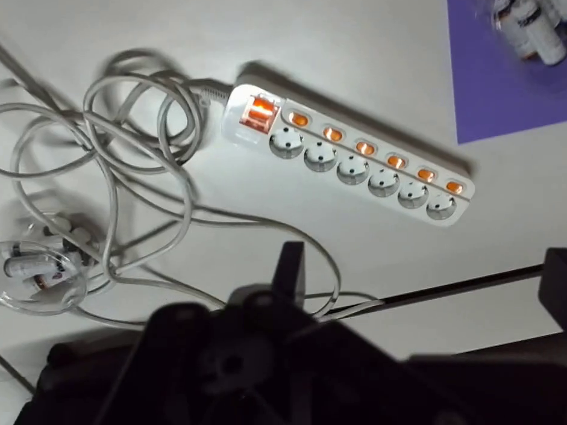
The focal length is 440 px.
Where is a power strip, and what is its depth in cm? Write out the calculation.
Location: (301, 133)
Opposite edges: (227, 103), (468, 205)
Apparent size = √((468 − 227)² + (205 − 103)²) = 262 px
Real size ≈ 30.7 cm
Distance from the camera = focal length × real size / apparent size = 440 × 30.7 / 262 = 51.6 cm
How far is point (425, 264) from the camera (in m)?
0.658
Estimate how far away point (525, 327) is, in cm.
75.1
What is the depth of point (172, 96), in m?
0.472
